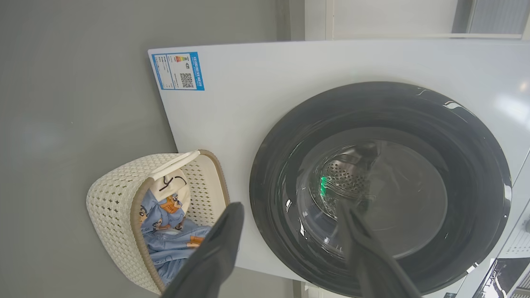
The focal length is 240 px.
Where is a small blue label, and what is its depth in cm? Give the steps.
Location: (176, 65)
Edges: (177, 53), (179, 89)
Size in pixels = √((179 - 177)² + (89 - 53)²) = 36 px
Actual size ≈ 6.5 cm
Distance = focal length × actual size / size in pixels = 240 × 6.5 / 36 = 43.3 cm
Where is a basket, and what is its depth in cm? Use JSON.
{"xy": [115, 195], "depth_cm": 35.0}
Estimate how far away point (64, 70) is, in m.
0.327
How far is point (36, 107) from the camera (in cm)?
30.0
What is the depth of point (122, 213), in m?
0.338
